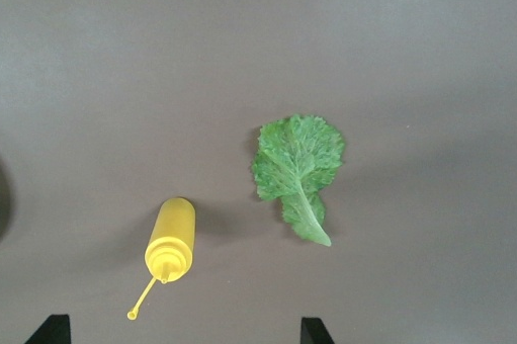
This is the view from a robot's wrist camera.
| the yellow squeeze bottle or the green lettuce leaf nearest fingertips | The yellow squeeze bottle |
